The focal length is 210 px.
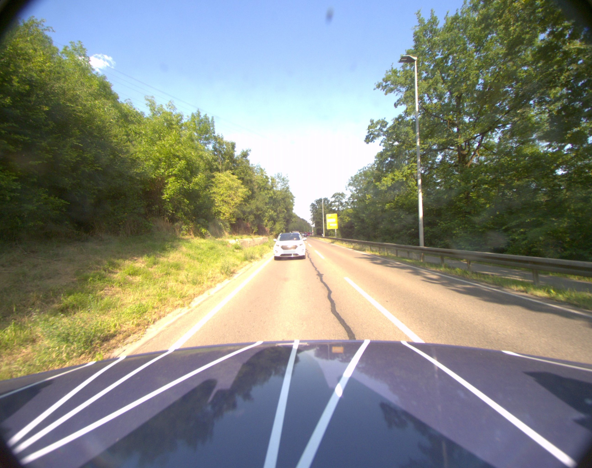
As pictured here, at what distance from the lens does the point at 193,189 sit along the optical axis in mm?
12849

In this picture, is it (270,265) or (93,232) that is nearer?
(93,232)

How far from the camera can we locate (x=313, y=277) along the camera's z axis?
25.7 feet

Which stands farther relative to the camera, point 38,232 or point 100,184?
point 100,184

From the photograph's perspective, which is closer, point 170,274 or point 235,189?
point 170,274

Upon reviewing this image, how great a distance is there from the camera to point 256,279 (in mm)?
7967

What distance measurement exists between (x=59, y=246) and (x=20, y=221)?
105 centimetres

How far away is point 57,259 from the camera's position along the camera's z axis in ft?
18.0

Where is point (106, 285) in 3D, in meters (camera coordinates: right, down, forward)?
(-4.90, 1.25, 5.35)

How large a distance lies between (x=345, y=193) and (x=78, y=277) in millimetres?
72432

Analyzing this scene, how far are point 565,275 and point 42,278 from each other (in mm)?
11479

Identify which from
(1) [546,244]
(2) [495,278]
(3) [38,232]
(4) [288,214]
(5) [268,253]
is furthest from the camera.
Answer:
(4) [288,214]

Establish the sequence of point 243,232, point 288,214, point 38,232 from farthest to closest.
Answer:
point 288,214
point 243,232
point 38,232

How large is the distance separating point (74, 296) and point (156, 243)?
239 inches

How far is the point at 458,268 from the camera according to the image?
30.0ft

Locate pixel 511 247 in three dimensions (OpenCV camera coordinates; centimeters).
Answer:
(958, 51, 928)

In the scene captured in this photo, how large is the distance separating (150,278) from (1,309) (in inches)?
119

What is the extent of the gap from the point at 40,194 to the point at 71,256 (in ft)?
13.1

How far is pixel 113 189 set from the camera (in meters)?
8.77

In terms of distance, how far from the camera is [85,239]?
7.64 m

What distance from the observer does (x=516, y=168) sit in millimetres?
10610

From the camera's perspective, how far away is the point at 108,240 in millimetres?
8163

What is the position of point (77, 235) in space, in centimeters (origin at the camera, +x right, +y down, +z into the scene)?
(-877, -6, 832)
